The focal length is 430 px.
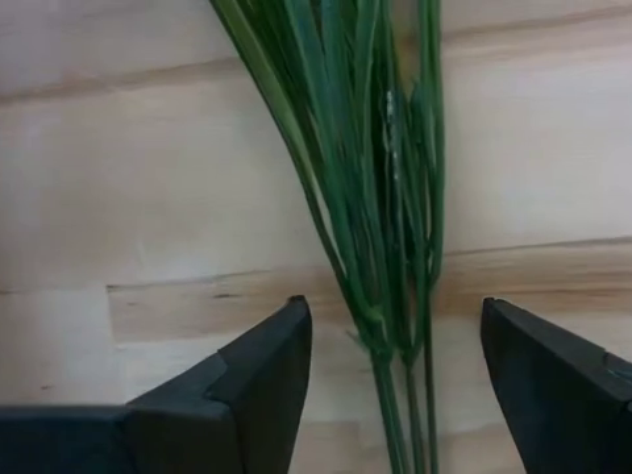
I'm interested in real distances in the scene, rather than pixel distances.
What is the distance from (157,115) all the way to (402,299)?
0.280 ft

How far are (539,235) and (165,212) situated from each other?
0.10 m

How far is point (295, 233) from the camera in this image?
120mm

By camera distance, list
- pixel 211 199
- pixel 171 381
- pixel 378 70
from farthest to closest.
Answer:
pixel 211 199 → pixel 378 70 → pixel 171 381

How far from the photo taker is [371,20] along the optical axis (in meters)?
0.10

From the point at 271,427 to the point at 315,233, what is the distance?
0.06 metres

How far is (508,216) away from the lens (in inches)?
4.21

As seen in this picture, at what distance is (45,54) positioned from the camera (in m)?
0.13

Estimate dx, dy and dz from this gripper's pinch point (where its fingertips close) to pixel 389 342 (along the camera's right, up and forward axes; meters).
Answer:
(-0.002, -0.008, 0.003)

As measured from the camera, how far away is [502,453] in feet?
0.37

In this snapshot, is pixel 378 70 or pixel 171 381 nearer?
pixel 171 381

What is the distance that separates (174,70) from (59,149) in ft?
0.14

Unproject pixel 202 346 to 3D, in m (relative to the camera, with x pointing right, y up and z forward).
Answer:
(-0.033, -0.032, 0.129)

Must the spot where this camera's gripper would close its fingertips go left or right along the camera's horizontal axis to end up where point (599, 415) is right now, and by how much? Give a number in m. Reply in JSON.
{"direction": "right", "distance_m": 0.020}

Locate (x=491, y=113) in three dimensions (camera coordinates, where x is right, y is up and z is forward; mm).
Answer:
(45, 32, 105)

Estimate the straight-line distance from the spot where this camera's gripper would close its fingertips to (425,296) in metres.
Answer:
0.009

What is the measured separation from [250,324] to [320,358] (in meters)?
0.02

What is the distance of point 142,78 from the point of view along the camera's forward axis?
0.410 feet

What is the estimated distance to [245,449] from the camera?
0.06 meters

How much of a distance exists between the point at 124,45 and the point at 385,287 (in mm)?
99

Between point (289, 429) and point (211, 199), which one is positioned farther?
point (211, 199)

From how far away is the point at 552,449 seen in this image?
0.231 ft

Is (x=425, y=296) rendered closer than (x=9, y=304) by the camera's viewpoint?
Yes

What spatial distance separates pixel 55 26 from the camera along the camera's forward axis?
0.13 metres

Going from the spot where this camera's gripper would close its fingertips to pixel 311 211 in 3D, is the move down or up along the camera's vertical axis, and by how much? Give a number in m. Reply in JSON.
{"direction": "up", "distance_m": 0.027}

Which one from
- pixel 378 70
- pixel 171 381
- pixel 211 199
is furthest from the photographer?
pixel 211 199

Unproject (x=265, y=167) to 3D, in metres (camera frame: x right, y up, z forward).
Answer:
(-0.014, 0.019, 0.120)
